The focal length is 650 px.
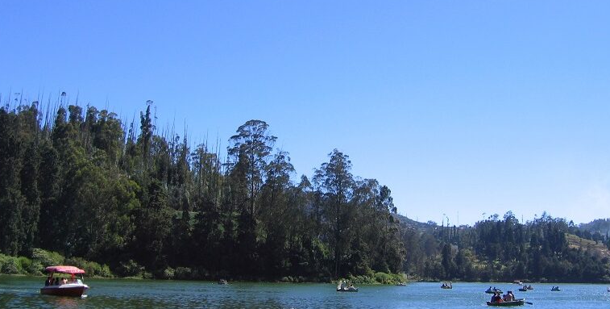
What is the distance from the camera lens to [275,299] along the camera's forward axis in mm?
60347

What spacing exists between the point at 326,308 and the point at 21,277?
45090 millimetres

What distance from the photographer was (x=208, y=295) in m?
62.3

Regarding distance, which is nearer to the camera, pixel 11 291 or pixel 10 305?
pixel 10 305

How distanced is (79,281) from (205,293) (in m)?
15.6

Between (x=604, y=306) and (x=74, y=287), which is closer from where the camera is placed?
(x=74, y=287)

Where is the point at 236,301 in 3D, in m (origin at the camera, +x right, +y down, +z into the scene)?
(-5.89, 12.63, 56.11)

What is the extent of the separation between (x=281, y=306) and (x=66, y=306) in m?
17.0

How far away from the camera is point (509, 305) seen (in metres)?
66.0

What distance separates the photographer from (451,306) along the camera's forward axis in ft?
214

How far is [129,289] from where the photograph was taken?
217 ft

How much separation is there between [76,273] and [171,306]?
470 inches

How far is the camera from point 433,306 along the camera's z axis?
63.5m

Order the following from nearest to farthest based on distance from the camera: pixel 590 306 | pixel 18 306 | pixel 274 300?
pixel 18 306
pixel 274 300
pixel 590 306

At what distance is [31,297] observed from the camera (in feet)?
163

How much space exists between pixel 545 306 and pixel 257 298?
1281 inches

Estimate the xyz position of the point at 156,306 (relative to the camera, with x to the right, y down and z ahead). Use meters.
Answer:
(-10.65, 10.89, 46.91)

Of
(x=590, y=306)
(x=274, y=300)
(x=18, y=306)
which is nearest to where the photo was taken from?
(x=18, y=306)

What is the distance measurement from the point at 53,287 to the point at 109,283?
2524 cm

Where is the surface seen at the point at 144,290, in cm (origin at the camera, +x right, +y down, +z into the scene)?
(-1619, 1368, 6596)

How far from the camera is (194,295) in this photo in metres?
61.0

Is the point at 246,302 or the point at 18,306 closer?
the point at 18,306

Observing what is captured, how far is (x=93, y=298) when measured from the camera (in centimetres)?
5249
